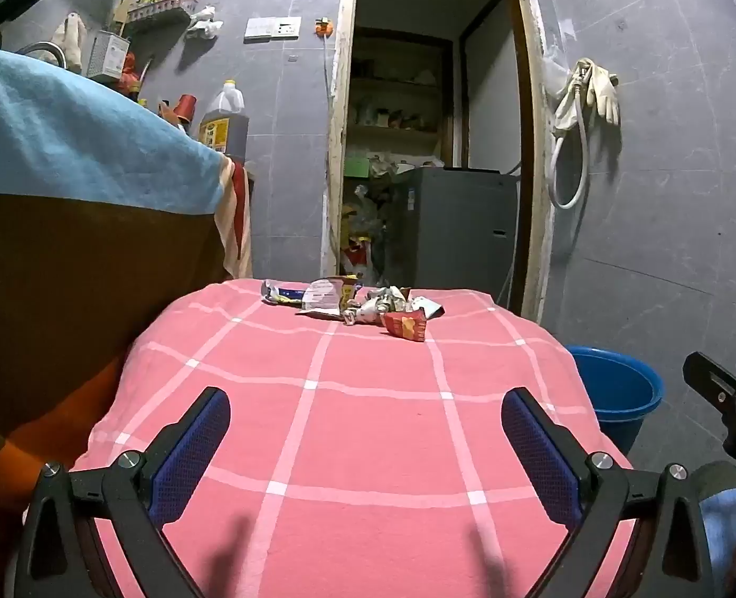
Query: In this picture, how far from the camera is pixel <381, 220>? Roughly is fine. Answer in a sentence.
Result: The range from the camera to pixel <381, 220> is 181 centimeters.
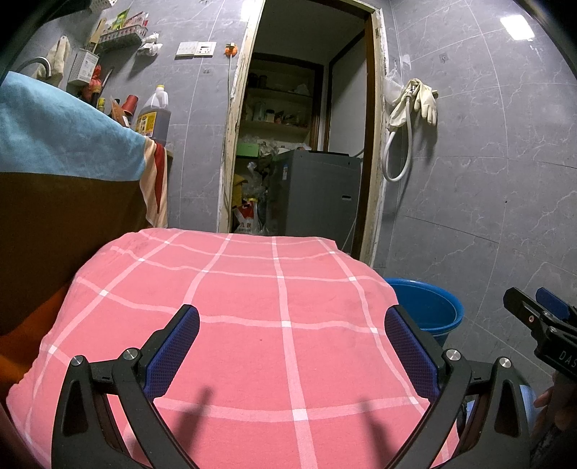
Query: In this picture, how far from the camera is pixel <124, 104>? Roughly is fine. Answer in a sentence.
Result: The range from the camera to pixel <124, 104> is 56 centimeters.
